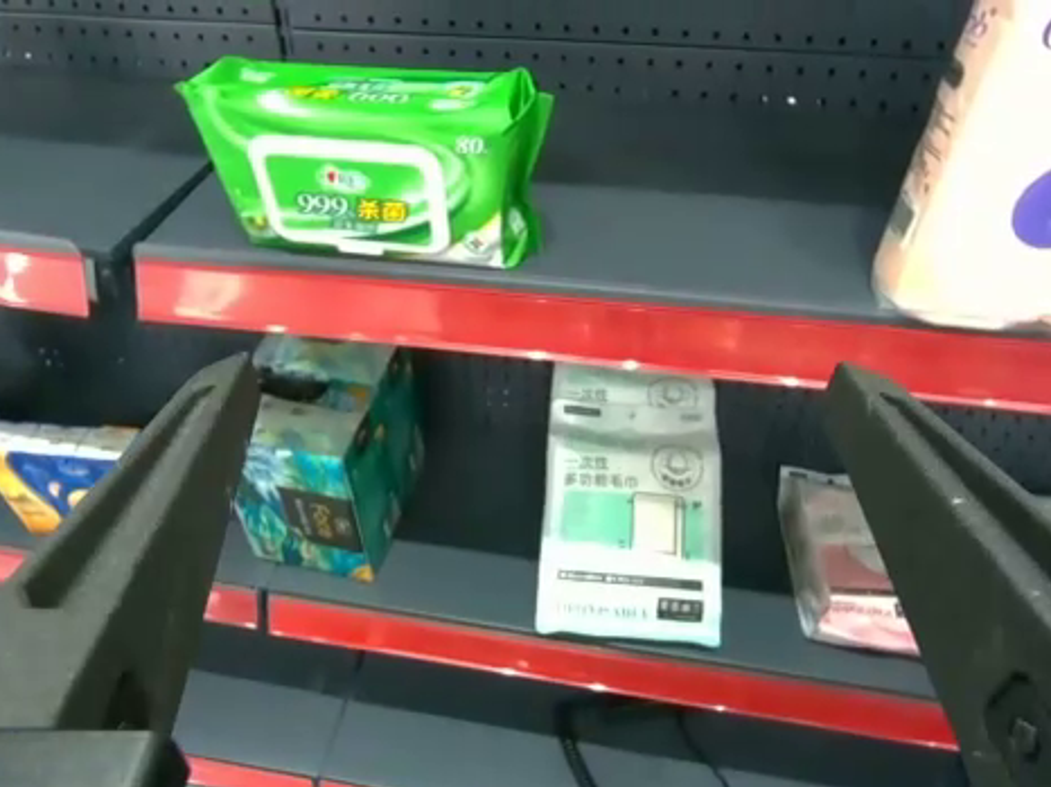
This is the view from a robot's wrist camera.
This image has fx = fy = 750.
What gripper opening do I need for the green packet at (373,158)? Answer in centimeters. Reply in plain English. Approximately 10.2 cm.
From the image, estimate how long the green packet at (373,158) really is. Answer in centimeters. Reply in plain English. Roughly 17.8 cm.
Say the depth of the green packet at (373,158). Answer in centimeters. Reply in plain English. Around 39.2 cm.
